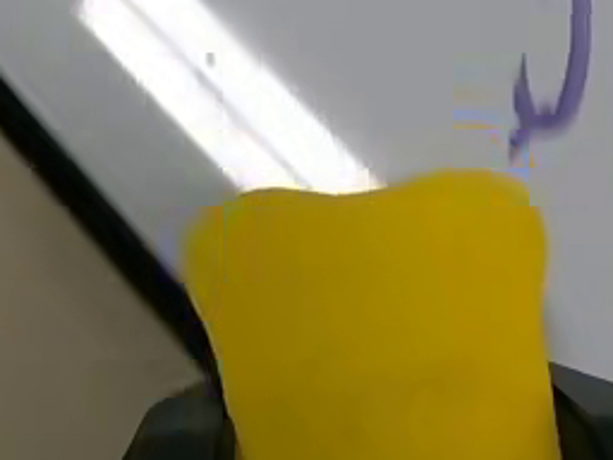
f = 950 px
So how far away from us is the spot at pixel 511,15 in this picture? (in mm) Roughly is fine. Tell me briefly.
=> 126mm or so.
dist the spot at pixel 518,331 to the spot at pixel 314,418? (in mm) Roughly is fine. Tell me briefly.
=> Close to 21mm.
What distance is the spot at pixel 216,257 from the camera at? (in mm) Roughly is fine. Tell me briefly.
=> 94mm.
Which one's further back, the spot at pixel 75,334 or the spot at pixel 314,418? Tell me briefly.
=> I'd go with the spot at pixel 75,334.
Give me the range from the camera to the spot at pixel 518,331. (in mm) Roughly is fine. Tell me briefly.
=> It's 87mm away.
